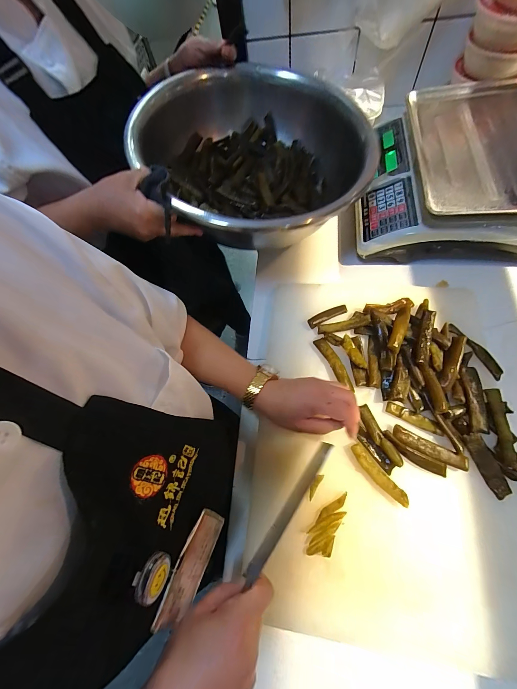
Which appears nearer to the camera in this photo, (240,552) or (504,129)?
(240,552)

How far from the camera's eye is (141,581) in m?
0.199

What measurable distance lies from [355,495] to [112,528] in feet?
0.906

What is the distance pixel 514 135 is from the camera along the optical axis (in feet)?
2.018

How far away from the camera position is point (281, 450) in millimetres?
382

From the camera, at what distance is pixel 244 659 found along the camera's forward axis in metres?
0.210

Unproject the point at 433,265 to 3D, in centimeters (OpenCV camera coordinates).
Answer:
(31.6, -14.3, 48.8)

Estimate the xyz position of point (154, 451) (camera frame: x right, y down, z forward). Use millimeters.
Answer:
(-88, 90, 226)

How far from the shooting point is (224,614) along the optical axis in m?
0.224

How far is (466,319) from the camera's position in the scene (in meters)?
0.436

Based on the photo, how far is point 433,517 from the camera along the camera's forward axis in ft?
1.077

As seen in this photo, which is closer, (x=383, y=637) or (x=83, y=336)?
(x=83, y=336)

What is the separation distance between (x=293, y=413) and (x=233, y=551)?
194mm

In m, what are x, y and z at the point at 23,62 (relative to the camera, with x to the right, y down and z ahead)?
(-0.284, -0.340, 0.325)

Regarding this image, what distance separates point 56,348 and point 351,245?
52.5 centimetres

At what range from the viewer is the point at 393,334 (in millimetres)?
395

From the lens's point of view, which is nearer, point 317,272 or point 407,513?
point 407,513

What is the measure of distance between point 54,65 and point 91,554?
1.783 ft

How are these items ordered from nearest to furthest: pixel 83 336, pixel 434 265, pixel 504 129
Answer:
1. pixel 83 336
2. pixel 434 265
3. pixel 504 129

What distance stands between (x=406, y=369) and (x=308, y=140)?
0.490 metres

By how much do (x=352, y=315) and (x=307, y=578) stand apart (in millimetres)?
361

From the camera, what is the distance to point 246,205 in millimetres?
504

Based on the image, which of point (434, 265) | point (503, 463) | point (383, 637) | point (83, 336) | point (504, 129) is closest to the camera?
point (83, 336)
